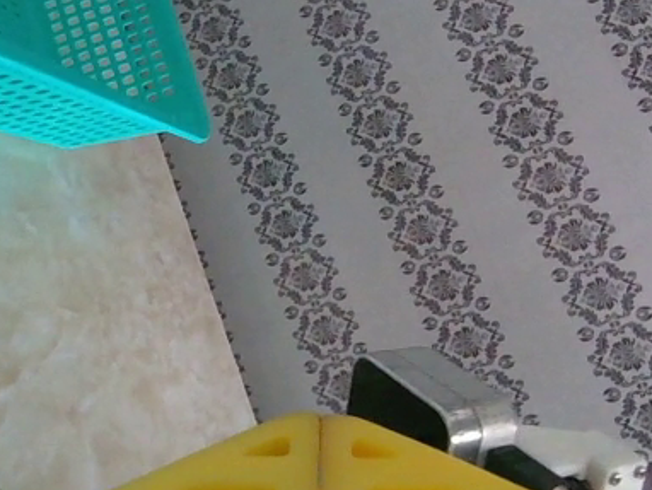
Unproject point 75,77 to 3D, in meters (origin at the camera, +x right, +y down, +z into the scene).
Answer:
(-0.129, -0.087, 0.340)

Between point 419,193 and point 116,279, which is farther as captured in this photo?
point 419,193

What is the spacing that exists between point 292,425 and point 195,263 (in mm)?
568

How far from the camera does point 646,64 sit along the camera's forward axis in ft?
2.061

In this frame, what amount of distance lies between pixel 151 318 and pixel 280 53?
13.50 inches

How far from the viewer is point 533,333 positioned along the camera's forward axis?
0.654 metres

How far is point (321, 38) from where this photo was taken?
0.715 meters

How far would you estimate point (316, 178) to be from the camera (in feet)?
2.341

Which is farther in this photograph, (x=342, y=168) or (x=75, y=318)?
(x=342, y=168)

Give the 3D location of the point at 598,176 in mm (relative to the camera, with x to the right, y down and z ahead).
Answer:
(259, -65, 639)

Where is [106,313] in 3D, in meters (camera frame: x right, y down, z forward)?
(-0.156, 0.048, 0.478)

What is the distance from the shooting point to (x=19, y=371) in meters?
0.379

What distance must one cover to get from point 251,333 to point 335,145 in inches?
8.65

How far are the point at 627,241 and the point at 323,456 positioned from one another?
0.621 m

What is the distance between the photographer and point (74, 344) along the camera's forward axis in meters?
0.433

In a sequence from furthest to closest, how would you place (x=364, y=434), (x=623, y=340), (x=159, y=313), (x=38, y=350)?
(x=623, y=340) > (x=159, y=313) > (x=38, y=350) > (x=364, y=434)

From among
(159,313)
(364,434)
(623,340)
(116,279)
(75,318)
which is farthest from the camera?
(623,340)

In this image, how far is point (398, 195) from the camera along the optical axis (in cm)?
69.1

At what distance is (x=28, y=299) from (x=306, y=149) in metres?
0.375

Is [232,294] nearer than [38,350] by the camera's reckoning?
No

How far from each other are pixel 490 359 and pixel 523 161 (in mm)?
196

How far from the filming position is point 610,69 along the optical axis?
0.637 m

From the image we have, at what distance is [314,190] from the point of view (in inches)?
28.10
